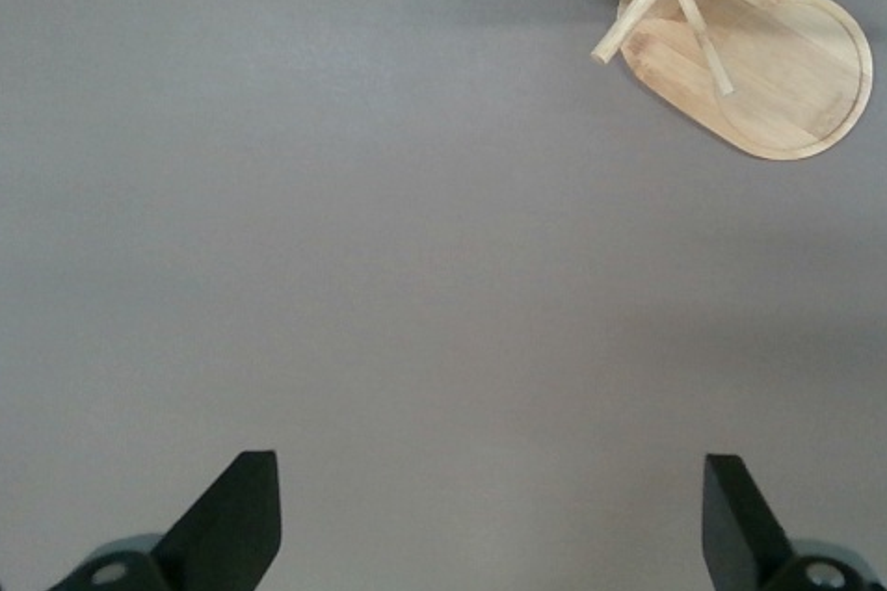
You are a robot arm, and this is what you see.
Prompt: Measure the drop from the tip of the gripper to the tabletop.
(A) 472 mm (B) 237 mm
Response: A

